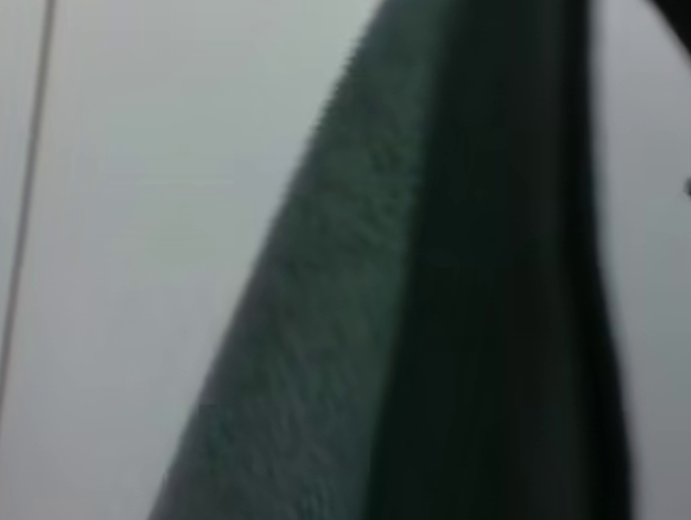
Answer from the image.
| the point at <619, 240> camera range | 86.5 centimetres. |
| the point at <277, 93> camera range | 74.9 centimetres. |
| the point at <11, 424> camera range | 60.8 centimetres. |
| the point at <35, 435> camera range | 62.4 centimetres. |
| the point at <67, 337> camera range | 62.9 centimetres. |
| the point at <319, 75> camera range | 78.8 centimetres. |
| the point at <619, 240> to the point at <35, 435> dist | 41.9 centimetres. |
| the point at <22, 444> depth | 61.7 centimetres. |
